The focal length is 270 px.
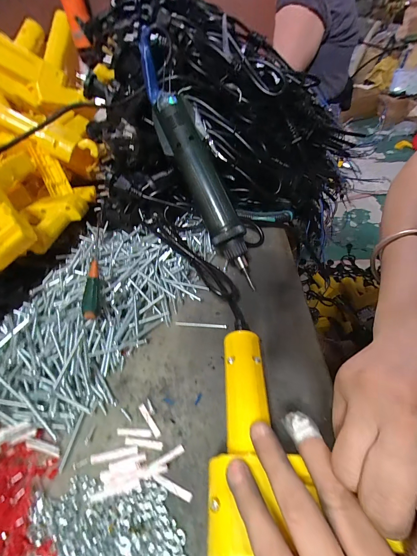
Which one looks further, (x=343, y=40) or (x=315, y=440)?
(x=343, y=40)

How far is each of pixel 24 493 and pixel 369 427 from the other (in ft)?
0.81

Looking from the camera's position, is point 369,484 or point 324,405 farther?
point 324,405

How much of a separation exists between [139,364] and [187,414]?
7.0 cm

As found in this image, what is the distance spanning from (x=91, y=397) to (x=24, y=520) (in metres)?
0.09

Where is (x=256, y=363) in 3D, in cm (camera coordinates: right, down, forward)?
(3.9, 7.1, 22.5)

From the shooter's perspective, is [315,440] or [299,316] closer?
[315,440]

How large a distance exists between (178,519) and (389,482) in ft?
0.49

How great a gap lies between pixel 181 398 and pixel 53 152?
41.4 centimetres

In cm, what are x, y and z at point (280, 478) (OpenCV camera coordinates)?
(3.9, 10.8, 14.6)

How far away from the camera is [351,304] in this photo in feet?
3.71

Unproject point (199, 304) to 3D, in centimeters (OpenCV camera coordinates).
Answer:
(-1.0, 3.1, 31.7)

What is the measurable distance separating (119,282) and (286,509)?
0.822ft

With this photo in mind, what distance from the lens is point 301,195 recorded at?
41.5 cm

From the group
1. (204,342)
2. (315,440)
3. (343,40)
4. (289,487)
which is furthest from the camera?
(343,40)

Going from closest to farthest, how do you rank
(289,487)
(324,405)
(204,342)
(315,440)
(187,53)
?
(289,487) → (315,440) → (324,405) → (204,342) → (187,53)

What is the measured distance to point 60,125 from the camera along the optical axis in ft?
1.41

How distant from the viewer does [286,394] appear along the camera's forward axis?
24.0cm

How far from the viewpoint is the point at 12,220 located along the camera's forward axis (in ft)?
0.88

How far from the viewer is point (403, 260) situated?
0.21 metres

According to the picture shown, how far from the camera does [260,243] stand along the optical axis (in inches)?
14.90

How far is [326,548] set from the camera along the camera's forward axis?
0.12 meters

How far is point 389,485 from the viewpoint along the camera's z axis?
114 millimetres
